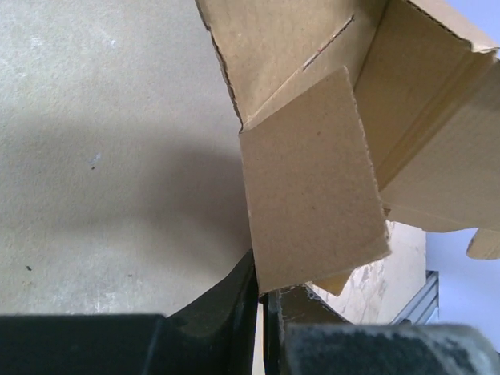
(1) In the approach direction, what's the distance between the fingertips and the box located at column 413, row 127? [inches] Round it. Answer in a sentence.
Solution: The approach depth from the fingertips to the box located at column 413, row 127 is about 2 in.
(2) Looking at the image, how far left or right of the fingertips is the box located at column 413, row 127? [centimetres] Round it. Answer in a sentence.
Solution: The lateral move that lines the hand up with the box located at column 413, row 127 is 7 cm to the right.
